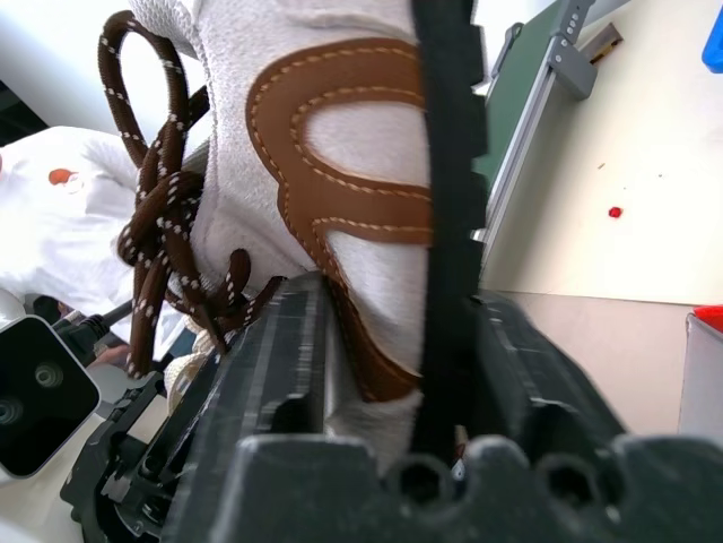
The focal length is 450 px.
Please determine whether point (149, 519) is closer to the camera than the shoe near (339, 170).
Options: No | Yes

No

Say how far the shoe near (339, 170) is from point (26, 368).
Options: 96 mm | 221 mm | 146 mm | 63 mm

146 mm

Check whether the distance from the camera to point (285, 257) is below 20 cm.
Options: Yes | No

Yes

